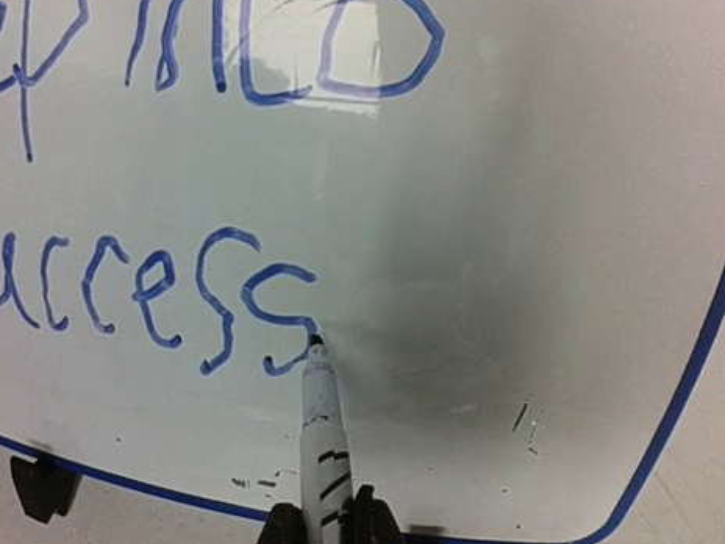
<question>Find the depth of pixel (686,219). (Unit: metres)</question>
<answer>0.123</answer>
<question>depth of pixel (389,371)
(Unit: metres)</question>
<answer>0.151</answer>
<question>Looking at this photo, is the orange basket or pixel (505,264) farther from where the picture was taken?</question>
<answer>Not in view.</answer>
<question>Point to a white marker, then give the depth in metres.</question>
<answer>(322,425), 0.106 m</answer>
